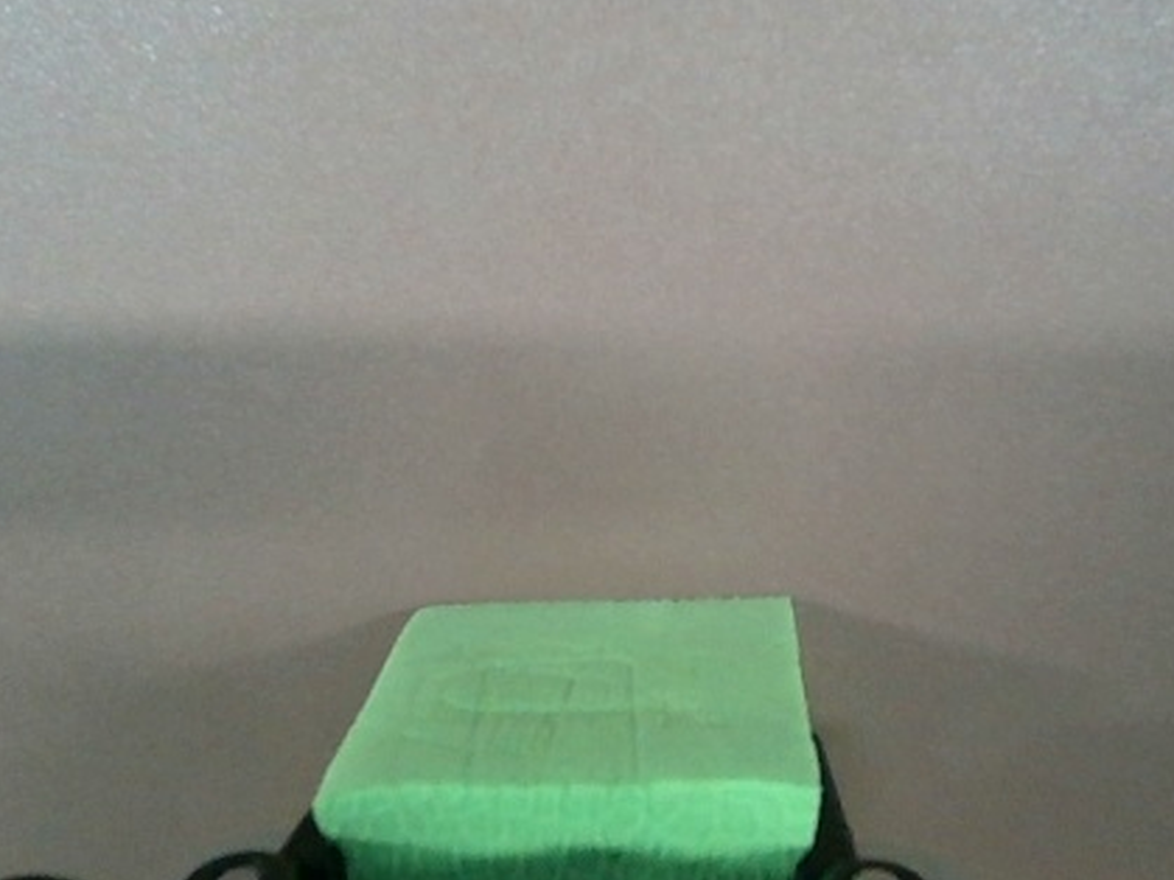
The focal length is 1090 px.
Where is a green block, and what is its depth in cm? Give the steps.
Location: (567, 797)
Edges: (332, 835), (811, 835)
Size in pixels = 811 - 332 = 479 px
Physical size: about 5.4 cm
Depth = focal length * physical size / size in pixels = 1090 * 5.4 / 479 = 12.3 cm
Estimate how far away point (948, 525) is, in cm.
17.0
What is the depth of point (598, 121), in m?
0.160
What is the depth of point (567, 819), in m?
0.122
